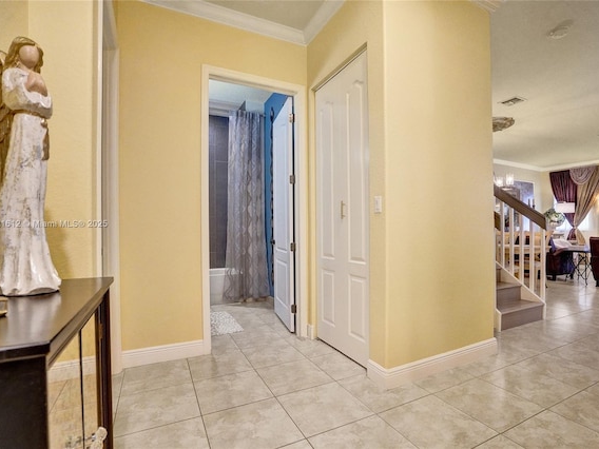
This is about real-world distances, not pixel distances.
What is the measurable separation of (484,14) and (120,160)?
3070 millimetres

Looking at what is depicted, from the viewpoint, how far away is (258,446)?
1.50m

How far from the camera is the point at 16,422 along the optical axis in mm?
499

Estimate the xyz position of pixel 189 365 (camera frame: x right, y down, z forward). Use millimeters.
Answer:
(-824, 1058, 2419)

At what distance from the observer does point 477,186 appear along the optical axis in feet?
8.08

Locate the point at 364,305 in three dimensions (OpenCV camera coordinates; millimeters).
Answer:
(476, 588, 2303)

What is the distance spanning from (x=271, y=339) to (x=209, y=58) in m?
2.50

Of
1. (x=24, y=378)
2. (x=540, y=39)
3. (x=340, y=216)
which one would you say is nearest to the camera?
(x=24, y=378)

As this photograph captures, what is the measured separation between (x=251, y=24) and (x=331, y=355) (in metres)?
2.88

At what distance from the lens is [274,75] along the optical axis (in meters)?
2.89

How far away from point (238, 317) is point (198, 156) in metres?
1.95

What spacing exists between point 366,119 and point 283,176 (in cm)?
124

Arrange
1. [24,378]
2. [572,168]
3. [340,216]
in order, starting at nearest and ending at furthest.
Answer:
[24,378], [340,216], [572,168]

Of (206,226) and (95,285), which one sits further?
(206,226)

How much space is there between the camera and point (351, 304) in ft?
8.00

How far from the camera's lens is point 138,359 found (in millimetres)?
2420

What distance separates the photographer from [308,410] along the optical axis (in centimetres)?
178

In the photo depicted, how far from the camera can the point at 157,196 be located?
2489 millimetres

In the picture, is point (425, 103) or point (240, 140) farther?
point (240, 140)

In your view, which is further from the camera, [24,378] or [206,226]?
[206,226]

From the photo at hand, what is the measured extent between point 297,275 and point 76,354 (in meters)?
2.24

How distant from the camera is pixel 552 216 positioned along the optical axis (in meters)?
8.64

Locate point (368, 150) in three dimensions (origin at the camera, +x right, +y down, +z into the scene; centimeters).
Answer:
(49, -52, 221)
